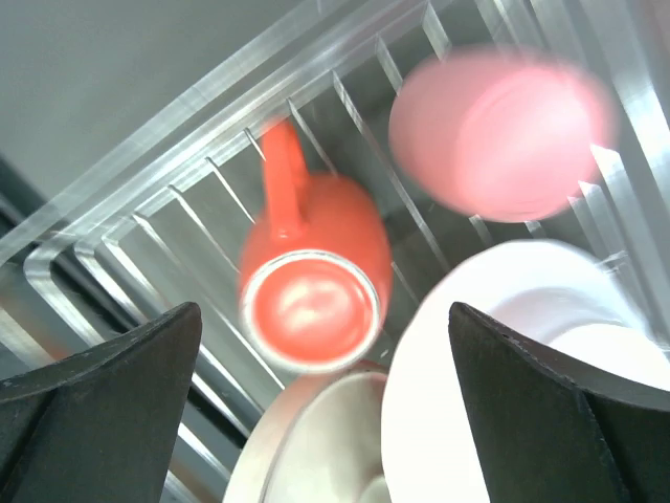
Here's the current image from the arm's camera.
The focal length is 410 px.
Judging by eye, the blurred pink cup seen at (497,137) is 14.4 centimeters from the camera.
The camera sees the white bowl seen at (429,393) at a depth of 21.5 centimeters.
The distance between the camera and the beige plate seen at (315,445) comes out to 21.5 centimeters.
